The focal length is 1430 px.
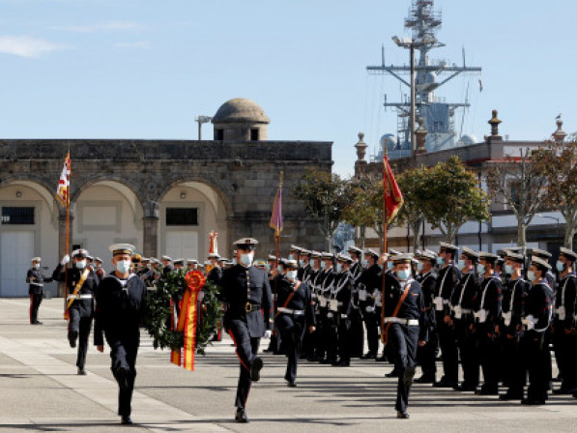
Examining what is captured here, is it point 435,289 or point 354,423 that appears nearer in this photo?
point 354,423

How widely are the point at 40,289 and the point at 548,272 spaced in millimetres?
22010

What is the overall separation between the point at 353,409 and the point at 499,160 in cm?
5809

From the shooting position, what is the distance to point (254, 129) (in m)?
67.6

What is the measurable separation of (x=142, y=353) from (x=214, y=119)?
43.4 m

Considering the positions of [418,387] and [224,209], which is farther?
[224,209]

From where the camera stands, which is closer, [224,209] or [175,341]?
[175,341]

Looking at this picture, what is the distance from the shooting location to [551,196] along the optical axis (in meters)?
51.5

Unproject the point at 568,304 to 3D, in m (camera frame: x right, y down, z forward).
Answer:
(3.57, 1.13, 18.25)

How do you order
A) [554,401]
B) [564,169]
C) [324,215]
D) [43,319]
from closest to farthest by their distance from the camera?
1. [554,401]
2. [43,319]
3. [564,169]
4. [324,215]

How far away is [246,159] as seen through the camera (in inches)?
2420

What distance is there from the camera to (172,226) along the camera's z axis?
63.8m

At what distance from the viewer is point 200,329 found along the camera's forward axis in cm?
1572

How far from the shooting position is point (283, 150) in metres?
62.0

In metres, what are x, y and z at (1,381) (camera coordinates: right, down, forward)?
(-3.93, 2.26, 19.51)

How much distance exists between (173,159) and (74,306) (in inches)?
1552

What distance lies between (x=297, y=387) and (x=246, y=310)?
4263 mm

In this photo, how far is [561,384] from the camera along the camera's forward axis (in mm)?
19164

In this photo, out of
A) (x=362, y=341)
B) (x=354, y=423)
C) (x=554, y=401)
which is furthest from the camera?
(x=362, y=341)

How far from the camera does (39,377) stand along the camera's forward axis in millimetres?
20324

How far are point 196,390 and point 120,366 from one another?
412cm

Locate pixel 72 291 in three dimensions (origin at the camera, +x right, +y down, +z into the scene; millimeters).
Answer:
(-3415, 1182, 22502)

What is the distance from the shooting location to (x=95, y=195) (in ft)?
209
